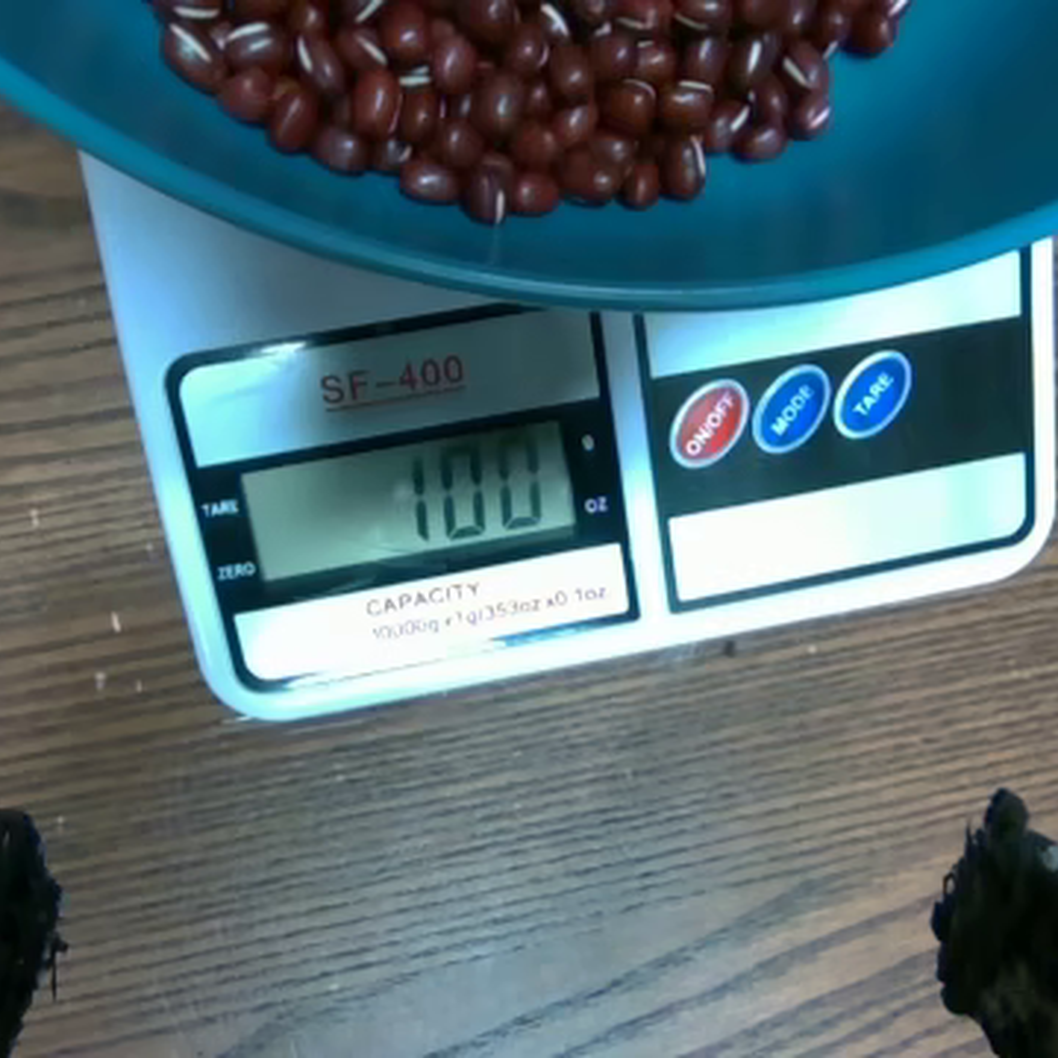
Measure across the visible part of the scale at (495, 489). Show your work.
Real size ≈ 15.5 cm
Edges: (144, 436), (1049, 516)
Apparent size = √((1049 - 144)² + (516 - 436)²) = 909 px
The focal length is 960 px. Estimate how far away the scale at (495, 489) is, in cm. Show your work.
Depth = focal length · real size / apparent size = 960 · 15.5 / 909 = 16.4 cm
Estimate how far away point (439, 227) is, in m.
0.115
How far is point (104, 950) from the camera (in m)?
0.176
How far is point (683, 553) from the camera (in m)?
0.164
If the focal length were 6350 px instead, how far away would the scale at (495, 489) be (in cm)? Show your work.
Depth = focal length · real size / apparent size = 6350 · 15.5 / 909 = 108.3 cm
